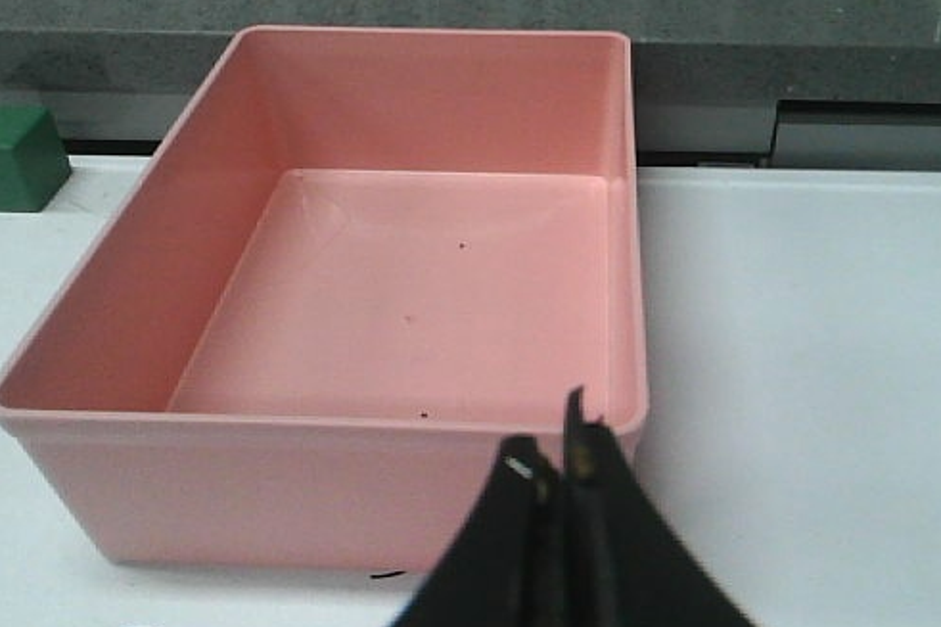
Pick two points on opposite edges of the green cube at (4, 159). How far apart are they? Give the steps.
Physical span ≈ 6.6 cm
Opposite edges: (4, 106), (4, 209)
Apparent span = 209 - 106 = 103 px
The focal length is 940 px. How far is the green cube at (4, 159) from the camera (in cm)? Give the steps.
Depth = focal length * physical span / apparent span = 940 * 6.6 / 103 = 60.2 cm
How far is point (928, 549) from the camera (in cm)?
40.8
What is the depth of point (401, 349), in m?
0.498
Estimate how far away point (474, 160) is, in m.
0.625
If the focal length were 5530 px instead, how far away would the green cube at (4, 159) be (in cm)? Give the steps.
Depth = focal length * physical span / apparent span = 5530 * 6.6 / 103 = 354.3 cm
